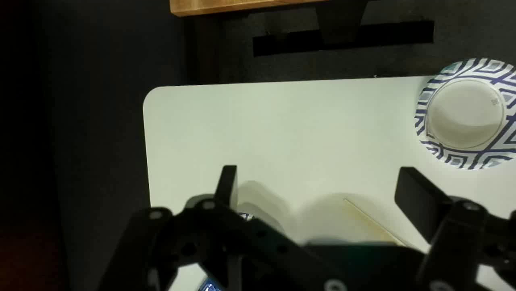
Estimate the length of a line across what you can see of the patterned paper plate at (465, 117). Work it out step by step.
Real span ≈ 15.0 cm
Edges: (465, 60), (465, 168)
Apparent span = 168 − 60 = 108 px
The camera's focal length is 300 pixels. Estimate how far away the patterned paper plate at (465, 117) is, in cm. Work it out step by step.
Distance = focal length × real span ÷ apparent span = 300 × 15.0 ÷ 108 = 41.7 cm
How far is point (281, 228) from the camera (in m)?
0.532
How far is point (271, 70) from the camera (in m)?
1.137
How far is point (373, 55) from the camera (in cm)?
104.1
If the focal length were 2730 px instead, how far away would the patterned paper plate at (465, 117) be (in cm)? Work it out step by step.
Distance = focal length × real span ÷ apparent span = 2730 × 15.0 ÷ 108 = 379.2 cm
